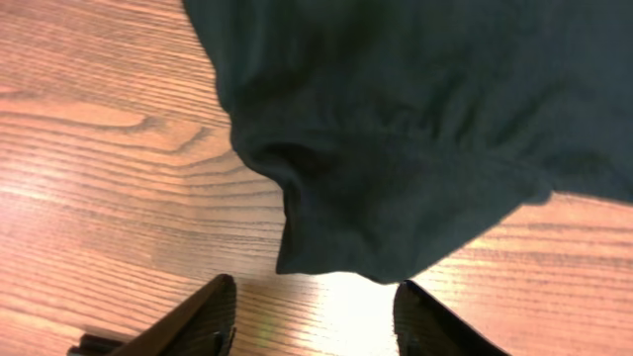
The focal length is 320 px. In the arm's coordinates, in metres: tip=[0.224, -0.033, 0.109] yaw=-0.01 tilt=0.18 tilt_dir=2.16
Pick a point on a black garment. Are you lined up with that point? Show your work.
Black garment: pixel (422, 110)
Spot straight below the gripper: (335, 175)
Gap right in the image ≈ 0.051 m
Gap up in the image ≈ 0.043 m
Image right, in the arm's axes = (cos(yaw), sin(yaw)) = (cos(-0.01), sin(-0.01)) = (1.000, -0.010)
Image up, in the arm's axes = (-sin(yaw), cos(yaw)) = (0.010, 1.000)
Move = gap right × image right + gap up × image up = 0.051 × (1.000, -0.010) + 0.043 × (0.010, 1.000) = (0.051, 0.042) m
New position = tip + move = (0.224, -0.033) + (0.051, 0.042) = (0.275, 0.009) m
Length of the move = √(0.051² + 0.042²) = 0.066 m
Lined up (within 0.02 m)? 0.066 ≥ 0.02, so no
